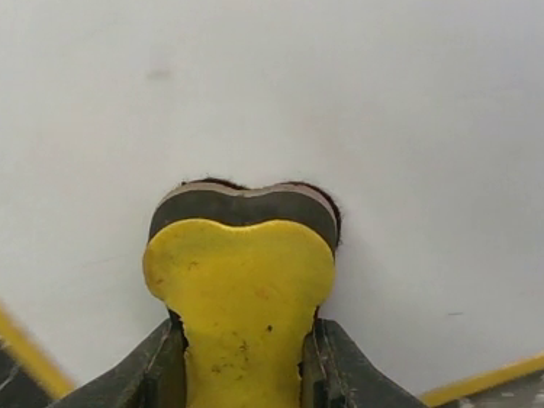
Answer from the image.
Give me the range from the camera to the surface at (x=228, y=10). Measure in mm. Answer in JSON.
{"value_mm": 108}
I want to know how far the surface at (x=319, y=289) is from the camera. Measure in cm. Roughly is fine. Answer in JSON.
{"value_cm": 12}
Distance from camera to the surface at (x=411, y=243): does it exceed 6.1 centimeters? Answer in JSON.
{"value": true}
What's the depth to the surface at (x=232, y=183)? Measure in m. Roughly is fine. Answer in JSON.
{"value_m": 0.13}
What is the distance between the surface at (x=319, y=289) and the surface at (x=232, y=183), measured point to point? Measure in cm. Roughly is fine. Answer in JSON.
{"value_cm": 3}
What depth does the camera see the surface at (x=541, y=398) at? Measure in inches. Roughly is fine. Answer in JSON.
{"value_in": 7}
